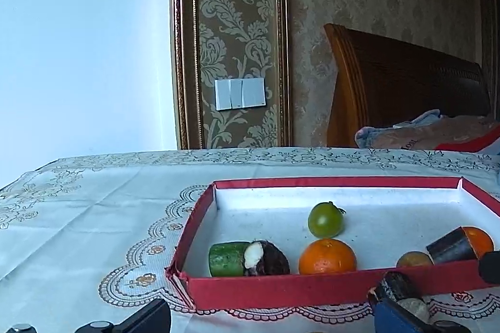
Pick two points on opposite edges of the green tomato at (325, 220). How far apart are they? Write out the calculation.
True size: about 3.5 cm
Endpoints: (307, 220), (343, 220)
Size in the image = 343 - 307 = 36 px
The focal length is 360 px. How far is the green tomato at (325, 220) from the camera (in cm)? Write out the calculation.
Distance from the camera = focal length * true size / size in the image = 360 * 3.5 / 36 = 35.0 cm
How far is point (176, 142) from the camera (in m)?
0.95
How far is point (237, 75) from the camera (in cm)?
101.1
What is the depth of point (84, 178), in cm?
56.5
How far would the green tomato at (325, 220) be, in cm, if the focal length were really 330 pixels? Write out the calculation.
Distance from the camera = focal length * true size / size in the image = 330 * 3.5 / 36 = 32.1 cm
